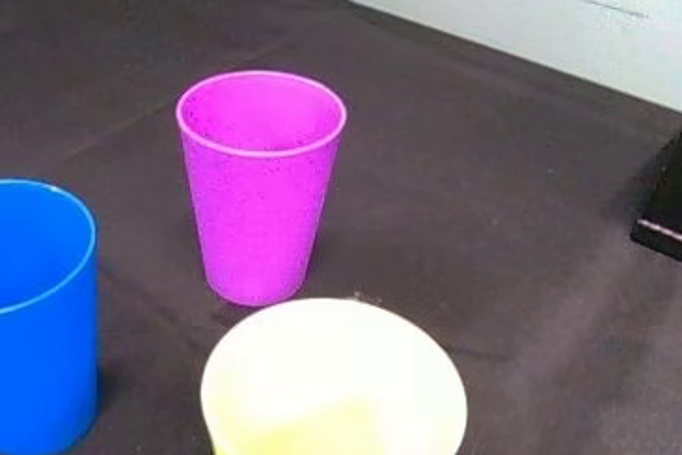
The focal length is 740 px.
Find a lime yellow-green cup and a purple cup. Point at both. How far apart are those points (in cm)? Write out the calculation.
Lime yellow-green cup: pixel (332, 399), depth ≈ 21.1 cm
Purple cup: pixel (261, 129), depth ≈ 31.4 cm
Gap in the image plane ≈ 10.4 cm
Depth gap = 31.4 - 21.1 = 10.3 cm
Straight-line distance = sqrt(gap in the image plane^2 + depth gap^2) = sqrt(10.4^2 + 10.3^2) = 14.6 cm
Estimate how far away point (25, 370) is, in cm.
21.5
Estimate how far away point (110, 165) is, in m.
0.392
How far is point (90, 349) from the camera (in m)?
0.240
